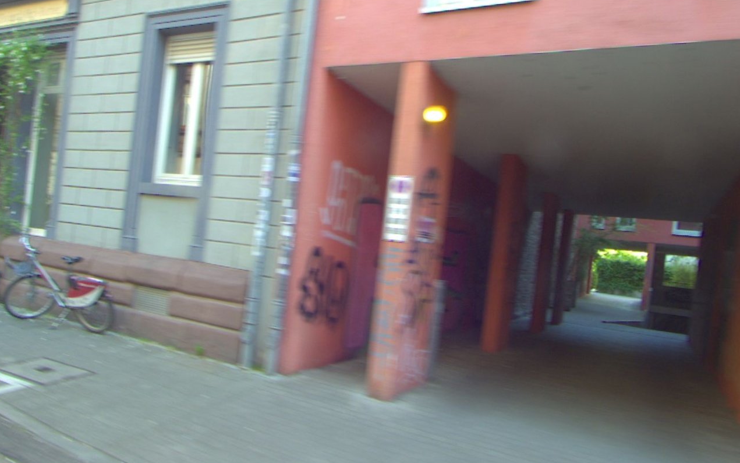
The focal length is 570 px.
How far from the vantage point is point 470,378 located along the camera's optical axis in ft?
23.2

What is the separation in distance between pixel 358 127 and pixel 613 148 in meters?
3.68

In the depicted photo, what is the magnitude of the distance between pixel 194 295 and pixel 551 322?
466 inches

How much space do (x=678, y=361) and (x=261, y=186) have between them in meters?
9.16

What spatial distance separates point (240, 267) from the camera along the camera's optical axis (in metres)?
6.23

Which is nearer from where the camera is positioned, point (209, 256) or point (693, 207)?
point (209, 256)

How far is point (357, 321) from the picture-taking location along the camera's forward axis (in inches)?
279

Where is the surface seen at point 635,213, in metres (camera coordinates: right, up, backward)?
(6.52, 0.41, -14.99)

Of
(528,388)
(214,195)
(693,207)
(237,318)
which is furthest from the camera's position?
(693,207)

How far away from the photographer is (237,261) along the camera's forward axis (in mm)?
6246

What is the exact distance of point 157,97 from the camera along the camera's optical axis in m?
7.13

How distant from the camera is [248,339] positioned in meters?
5.88

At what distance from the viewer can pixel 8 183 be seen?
8.10m

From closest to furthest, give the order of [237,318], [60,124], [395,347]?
[395,347] → [237,318] → [60,124]

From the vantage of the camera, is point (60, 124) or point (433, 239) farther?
point (60, 124)

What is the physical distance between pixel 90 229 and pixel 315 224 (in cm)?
340

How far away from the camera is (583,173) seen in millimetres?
10277

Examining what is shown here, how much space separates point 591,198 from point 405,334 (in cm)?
892

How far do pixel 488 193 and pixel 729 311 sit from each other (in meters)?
4.67

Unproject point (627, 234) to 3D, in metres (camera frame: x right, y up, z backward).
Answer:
(11.17, -0.15, -26.39)

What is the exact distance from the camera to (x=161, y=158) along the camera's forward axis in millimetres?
7280

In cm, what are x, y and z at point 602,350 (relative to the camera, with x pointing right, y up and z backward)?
(442, -223, -1146)

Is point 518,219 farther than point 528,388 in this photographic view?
Yes
